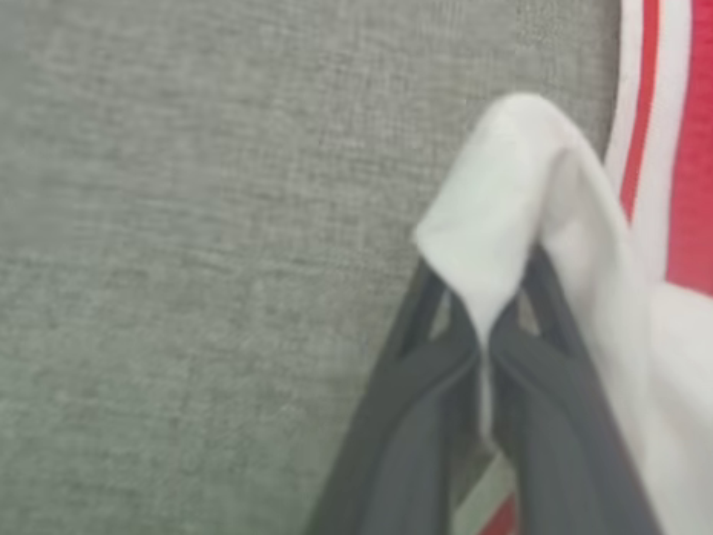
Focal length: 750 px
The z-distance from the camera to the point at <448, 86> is 5.8 inches.
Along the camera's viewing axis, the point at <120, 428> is 4.7 inches out.
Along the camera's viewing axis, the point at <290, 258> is 5.1 inches out.
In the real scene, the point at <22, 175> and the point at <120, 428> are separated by 1.7 inches, point to point.
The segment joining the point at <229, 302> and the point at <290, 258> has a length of 0.5 inches.
